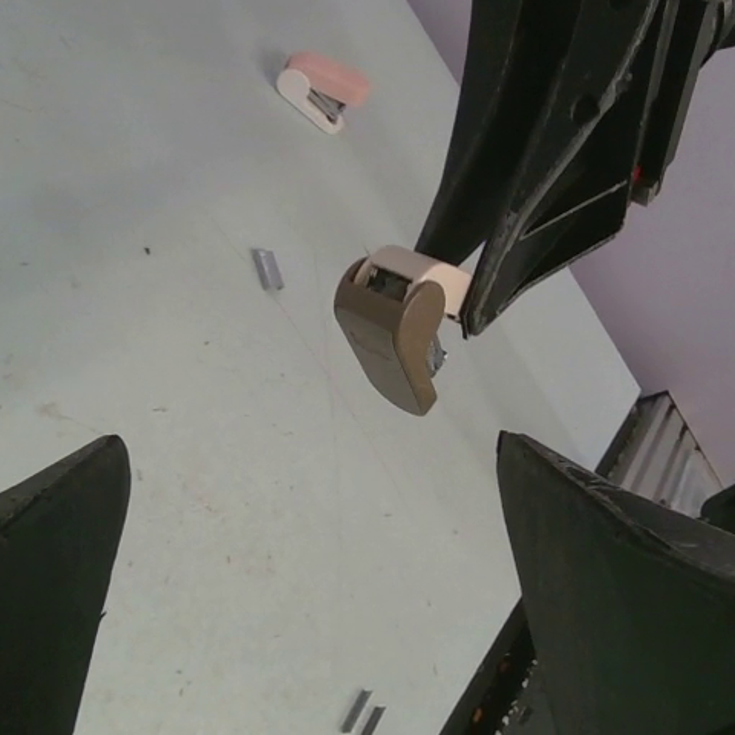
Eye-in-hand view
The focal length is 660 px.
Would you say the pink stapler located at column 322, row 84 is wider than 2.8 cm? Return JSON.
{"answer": true}
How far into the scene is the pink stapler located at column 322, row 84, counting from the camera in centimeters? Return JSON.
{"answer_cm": 50.3}
